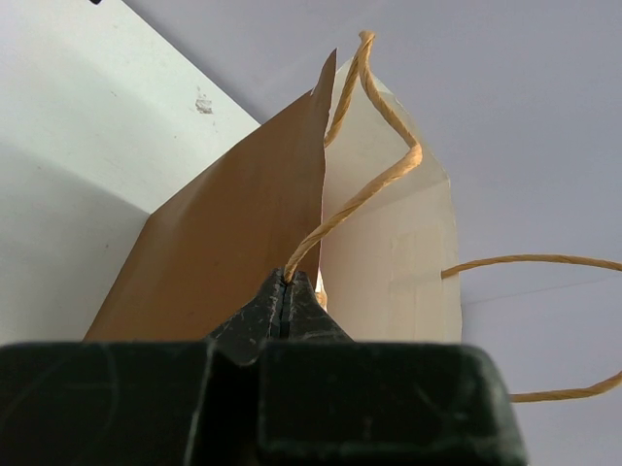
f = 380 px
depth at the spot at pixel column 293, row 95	550mm
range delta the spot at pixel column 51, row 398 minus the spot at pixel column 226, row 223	-185mm
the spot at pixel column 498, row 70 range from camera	480mm
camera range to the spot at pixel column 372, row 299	273mm
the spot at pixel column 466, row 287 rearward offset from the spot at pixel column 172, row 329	781mm
